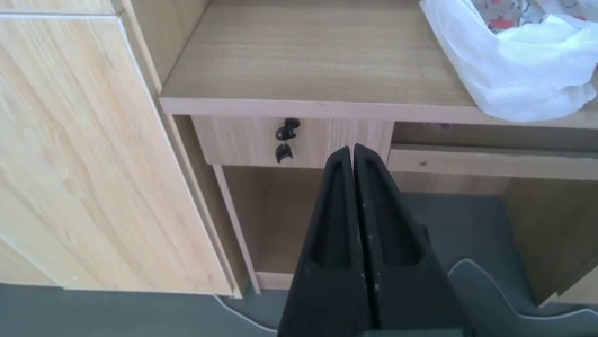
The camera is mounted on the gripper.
is point (32, 61) behind point (500, 256) depth-wise
[A] No
[B] Yes
Answer: A
Is point (551, 256) nearer to the camera than point (587, 274), or the other way round?
[A] point (587, 274)
[B] point (551, 256)
Answer: A
Is the gap between the camera and point (39, 265) smaller than 200 cm?
[A] Yes
[B] No
Answer: A
Estimate how far from the lens point (451, 253) is.
[A] 67.8 cm
[B] 185.0 cm
[C] 112.0 cm
Answer: C
